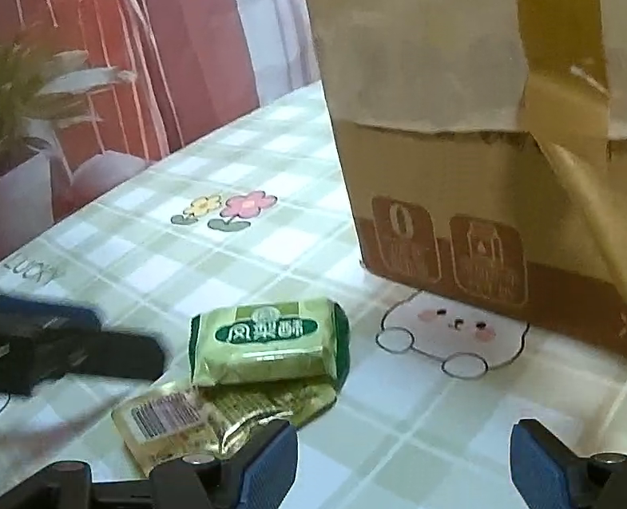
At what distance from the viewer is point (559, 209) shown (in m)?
0.20

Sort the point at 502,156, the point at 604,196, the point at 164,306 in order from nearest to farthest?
the point at 604,196 < the point at 502,156 < the point at 164,306

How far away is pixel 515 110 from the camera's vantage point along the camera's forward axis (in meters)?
0.19

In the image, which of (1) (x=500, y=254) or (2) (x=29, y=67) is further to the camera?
(2) (x=29, y=67)

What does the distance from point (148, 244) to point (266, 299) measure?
0.435 ft

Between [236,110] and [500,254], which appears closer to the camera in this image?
[500,254]

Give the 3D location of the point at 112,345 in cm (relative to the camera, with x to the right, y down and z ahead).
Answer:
(-6.3, 2.7, 17.8)

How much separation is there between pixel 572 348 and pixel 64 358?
0.626ft

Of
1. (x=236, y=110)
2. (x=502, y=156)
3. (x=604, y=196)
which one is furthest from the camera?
(x=236, y=110)

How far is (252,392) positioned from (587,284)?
0.465ft

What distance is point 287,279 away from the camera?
1.073 feet

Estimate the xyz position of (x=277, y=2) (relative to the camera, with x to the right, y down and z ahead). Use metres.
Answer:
(-0.048, -0.287, 0.639)

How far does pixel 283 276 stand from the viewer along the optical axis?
1.082 ft

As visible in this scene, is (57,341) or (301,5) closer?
(57,341)

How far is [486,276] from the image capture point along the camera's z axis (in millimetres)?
244

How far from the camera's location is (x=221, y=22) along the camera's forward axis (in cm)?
60.4

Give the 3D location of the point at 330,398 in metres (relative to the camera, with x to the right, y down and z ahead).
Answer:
(0.006, 0.058, 0.236)

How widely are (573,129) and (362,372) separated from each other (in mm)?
133

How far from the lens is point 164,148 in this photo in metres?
0.61

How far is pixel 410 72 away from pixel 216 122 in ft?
1.49

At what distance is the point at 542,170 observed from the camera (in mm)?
196

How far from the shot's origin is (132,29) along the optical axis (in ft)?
1.78

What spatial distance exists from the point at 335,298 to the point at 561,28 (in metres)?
0.18
